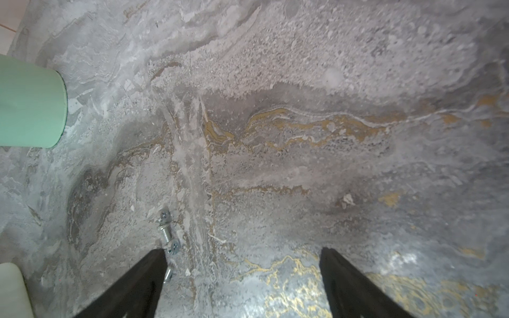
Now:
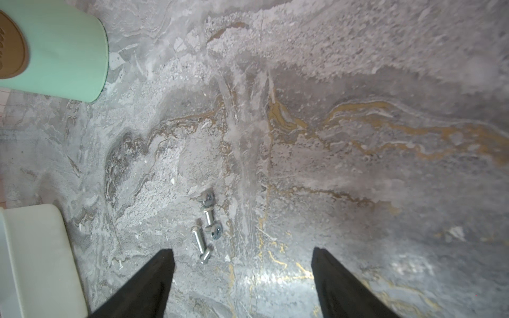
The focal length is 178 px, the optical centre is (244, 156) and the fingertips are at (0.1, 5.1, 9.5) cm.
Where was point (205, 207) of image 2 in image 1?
[161, 225]
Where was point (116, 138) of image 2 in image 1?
[77, 177]
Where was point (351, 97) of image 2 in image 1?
[260, 108]
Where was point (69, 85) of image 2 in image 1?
[29, 134]
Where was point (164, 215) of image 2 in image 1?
[127, 244]
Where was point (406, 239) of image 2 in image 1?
[318, 214]
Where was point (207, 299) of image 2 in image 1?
out of view
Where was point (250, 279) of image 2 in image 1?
[209, 288]
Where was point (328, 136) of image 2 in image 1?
[250, 141]
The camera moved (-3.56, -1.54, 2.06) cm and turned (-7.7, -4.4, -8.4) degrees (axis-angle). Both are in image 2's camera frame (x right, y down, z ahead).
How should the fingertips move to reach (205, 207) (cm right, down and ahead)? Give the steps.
Same point in image 1: (161, 225)
Lens distortion: small
Corrected for the turn = (161, 225) rotated by (7.7, 4.4, 8.4) degrees = (173, 186)
Disparity in x = 173 - 205 = -32 px
Pixels from centre = 173 - 244 = -71 px
Depth = (focal length * move right - pixels from centre * move ahead) / disparity = (178 * (-3.56) - (-71) * 2.06) / (-32) = (-633.68 - (-146.26)) / (-32) = -487.42 / (-32) = 15.2 cm
Right of the camera ~ -3.3 cm
Down from the camera ~ 4.1 cm
Offset = (right, down, depth) - fingertips = (-3.3, 4.1, 15.2) - (0.1, 5.1, 9.5) = (-3.4, -1.0, 5.7) cm
Is that point where the fingertips would close? no
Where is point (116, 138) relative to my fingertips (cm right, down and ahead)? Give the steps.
Same point in image 1: (77, 177)
Lens distortion: small
Corrected for the turn = (77, 177) rotated by (7.7, 4.4, 8.4) degrees = (101, 130)
Disparity in x = 101 - 116 = -15 px
Pixels from centre = 101 - 244 = -143 px
Depth = (focal length * move right - pixels from centre * move ahead) / disparity = (178 * (-3.56) - (-143) * 2.06) / (-15) = (-633.68 - (-294.58)) / (-15) = -339.1 / (-15) = 22.6 cm
Right of the camera = (x - centre x) * depth / focal length = (116 - 244) * 22.6 / 178 = -16.3 cm
Down from the camera = (y - centre y) * depth / focal length = (138 - 156) * 22.6 / 178 = -2.3 cm
Offset = (right, down, depth) - fingertips = (-16.3, -2.3, 22.6) - (0.1, 5.1, 9.5) = (-16.4, -7.4, 13.1) cm
Is that point where the fingertips would close? no
